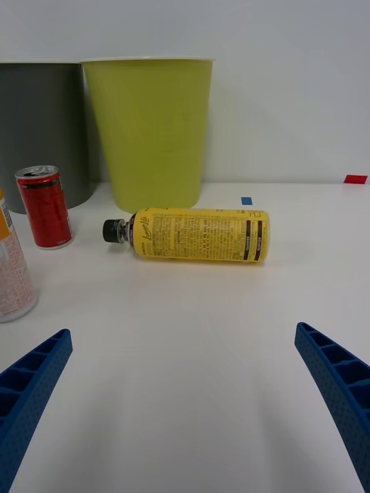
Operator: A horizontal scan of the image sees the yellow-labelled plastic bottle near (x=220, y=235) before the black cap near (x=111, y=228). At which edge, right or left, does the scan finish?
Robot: Left.
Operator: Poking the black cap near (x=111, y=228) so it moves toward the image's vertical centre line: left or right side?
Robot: Left.
